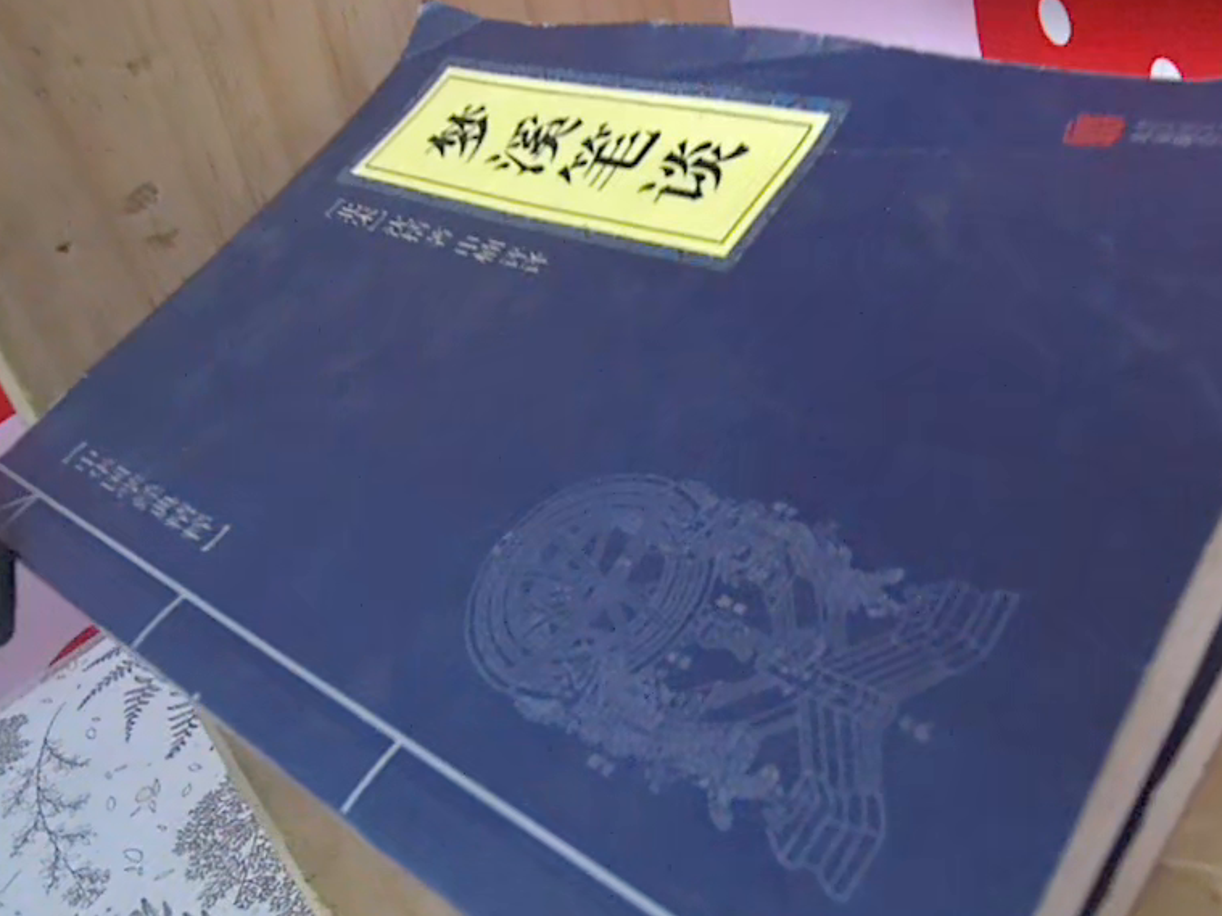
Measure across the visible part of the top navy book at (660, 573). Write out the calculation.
True size ≈ 12.7 cm
Edge pixels: (425, 879), (1046, 73)
Apparent size = sqrt((1046 - 425)^2 + (879 - 73)^2) = 1017 px
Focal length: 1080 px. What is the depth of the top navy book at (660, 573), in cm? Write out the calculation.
Distance = focal length * true size / apparent size = 1080 * 12.7 / 1017 = 13.5 cm
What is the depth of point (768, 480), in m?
0.13
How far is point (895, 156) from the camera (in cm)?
15.2
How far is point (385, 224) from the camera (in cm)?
18.6
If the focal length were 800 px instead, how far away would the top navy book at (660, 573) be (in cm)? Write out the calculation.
Distance = focal length * true size / apparent size = 800 * 12.7 / 1017 = 10.0 cm
